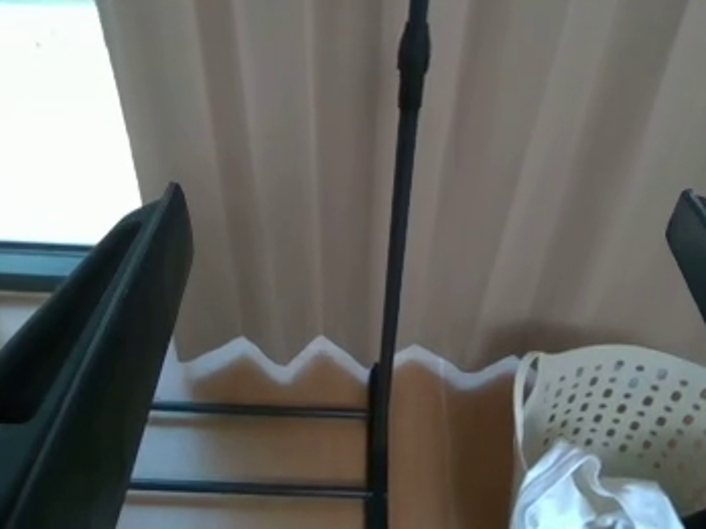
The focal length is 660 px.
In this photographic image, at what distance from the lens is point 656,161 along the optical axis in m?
1.010

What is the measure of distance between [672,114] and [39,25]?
1.067m

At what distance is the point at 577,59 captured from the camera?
91.0 centimetres

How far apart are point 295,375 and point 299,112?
0.620m

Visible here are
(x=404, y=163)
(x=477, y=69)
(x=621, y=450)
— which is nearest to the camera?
(x=404, y=163)

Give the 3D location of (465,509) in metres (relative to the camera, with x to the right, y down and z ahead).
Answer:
(0.209, 0.451, 1.201)

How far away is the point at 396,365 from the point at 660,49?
831 mm

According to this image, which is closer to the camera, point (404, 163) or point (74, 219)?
point (404, 163)

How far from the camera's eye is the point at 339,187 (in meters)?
1.093

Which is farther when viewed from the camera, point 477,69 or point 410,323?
point 410,323

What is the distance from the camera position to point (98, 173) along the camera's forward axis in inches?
53.84

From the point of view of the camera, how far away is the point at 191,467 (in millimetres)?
1240

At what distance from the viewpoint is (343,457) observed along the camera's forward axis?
1.267 m

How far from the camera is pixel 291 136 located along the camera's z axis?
1.015 metres

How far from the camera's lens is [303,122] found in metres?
1.010

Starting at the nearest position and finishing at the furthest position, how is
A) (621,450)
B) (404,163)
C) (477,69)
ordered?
(404,163), (477,69), (621,450)

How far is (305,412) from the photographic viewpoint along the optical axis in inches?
51.93

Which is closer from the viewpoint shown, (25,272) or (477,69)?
(477,69)

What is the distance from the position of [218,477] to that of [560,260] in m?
0.750

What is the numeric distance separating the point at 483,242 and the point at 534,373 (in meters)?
0.269

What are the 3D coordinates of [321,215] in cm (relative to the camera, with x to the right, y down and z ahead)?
(-5.3, -8.7, 115.2)

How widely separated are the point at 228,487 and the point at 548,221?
0.749m

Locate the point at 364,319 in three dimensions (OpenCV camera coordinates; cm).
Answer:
(2.4, 10.7, 129.9)
